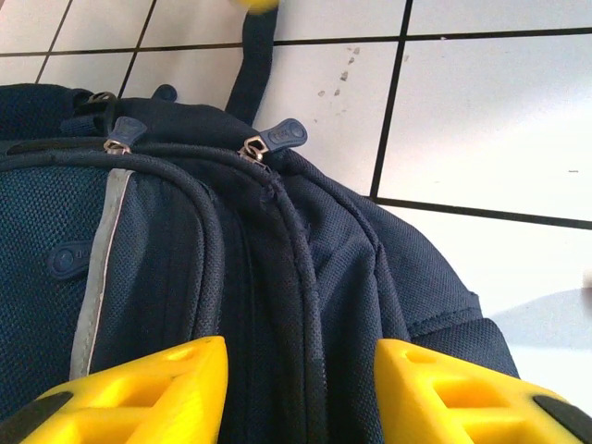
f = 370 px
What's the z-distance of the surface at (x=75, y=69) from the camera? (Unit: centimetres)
About 30.0 centimetres.
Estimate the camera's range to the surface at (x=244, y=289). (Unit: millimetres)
Maybe 114 millimetres.
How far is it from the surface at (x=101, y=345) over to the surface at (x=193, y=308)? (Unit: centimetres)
About 3.5 centimetres.
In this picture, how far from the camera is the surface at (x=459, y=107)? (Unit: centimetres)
Close to 18.9 centimetres.
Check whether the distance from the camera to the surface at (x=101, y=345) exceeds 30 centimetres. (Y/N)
N
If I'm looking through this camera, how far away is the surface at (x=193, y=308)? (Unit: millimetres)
101 millimetres from the camera.
